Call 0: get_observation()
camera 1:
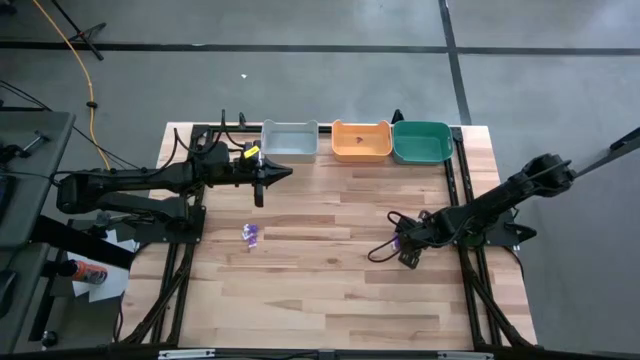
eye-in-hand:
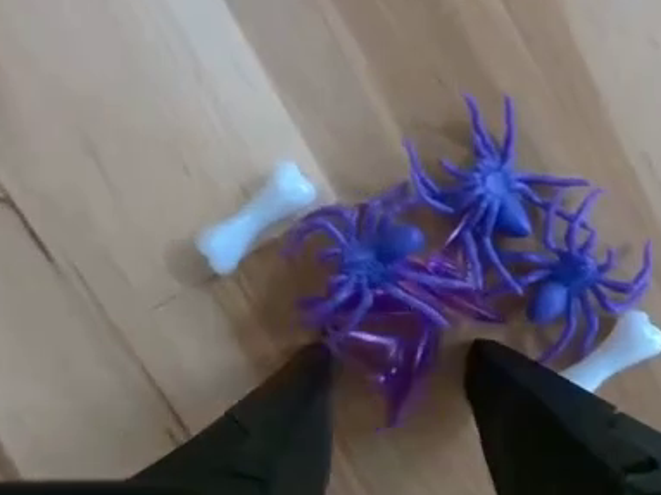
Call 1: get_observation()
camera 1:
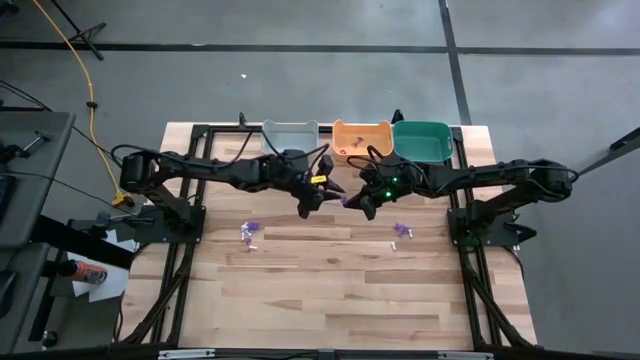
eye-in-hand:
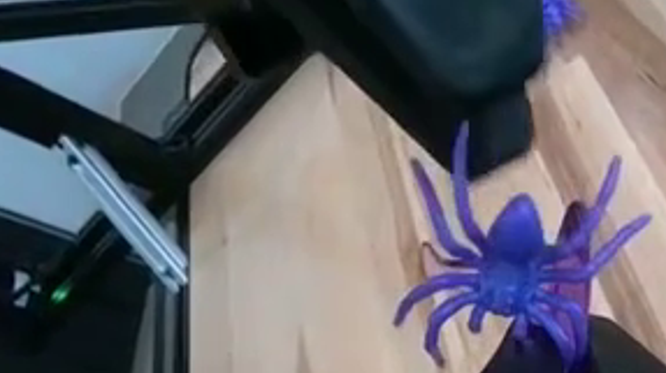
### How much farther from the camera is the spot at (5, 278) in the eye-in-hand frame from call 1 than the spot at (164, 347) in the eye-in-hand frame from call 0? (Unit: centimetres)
72.0 centimeters

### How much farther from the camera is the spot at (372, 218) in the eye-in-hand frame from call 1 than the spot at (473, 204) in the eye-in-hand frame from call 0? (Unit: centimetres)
37.1 centimeters

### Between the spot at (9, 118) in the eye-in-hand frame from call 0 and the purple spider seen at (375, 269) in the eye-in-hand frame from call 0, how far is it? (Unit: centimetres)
7.9 centimeters

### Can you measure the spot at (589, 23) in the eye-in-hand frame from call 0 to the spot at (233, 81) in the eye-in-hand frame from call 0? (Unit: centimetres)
6.7 centimeters

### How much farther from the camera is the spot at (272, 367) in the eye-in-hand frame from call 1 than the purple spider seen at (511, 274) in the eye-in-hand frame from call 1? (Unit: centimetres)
38.9 centimeters

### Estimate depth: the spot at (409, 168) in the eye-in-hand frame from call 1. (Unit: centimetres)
46.3 centimeters

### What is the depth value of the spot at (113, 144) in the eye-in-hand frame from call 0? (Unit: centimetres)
11.3 centimeters

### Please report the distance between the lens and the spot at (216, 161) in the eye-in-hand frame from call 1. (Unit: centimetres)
70.3 centimeters

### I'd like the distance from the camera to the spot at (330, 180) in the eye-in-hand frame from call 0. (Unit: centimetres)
10.8 centimeters

